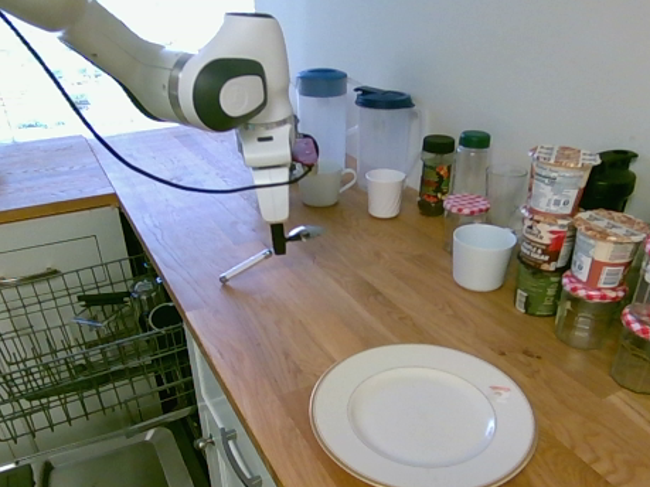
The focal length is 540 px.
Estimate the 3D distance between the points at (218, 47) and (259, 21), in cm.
6.4
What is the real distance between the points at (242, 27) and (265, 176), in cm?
17.8
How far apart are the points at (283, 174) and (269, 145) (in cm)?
4.4
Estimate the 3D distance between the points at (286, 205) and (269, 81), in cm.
16.0
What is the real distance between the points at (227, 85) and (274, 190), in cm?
14.5
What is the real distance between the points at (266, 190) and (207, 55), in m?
0.176
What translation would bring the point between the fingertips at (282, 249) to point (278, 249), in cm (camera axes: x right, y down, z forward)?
-0.6, 0.1, -1.0
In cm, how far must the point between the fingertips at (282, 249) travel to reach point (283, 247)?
1.4
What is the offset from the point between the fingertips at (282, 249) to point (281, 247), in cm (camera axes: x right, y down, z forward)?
-0.1, -0.3, -1.4
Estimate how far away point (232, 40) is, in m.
0.659
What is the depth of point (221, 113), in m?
0.654
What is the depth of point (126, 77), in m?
0.679
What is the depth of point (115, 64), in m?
0.658
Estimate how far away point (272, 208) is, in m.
0.748
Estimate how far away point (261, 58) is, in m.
0.684
